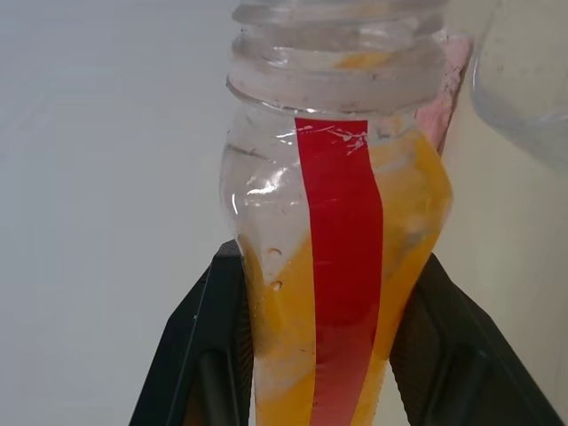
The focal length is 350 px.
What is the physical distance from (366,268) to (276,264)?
0.62 inches

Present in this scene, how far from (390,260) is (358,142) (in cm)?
2.3

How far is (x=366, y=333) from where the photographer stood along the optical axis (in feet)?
0.22

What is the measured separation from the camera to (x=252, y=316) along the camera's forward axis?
71 mm

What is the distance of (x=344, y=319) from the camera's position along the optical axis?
0.06 meters

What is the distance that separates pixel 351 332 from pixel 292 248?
20 mm

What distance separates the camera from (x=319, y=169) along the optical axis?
6.4 centimetres

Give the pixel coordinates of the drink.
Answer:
(408, 191)

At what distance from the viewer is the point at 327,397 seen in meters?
0.07

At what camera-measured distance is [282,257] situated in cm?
6.3

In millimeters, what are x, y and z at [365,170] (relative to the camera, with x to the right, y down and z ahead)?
(14, -8, 63)

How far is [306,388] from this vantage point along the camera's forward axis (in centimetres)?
7.3

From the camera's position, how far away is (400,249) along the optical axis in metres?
0.06

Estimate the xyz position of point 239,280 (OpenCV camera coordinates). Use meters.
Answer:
(-0.009, 0.013, 0.070)
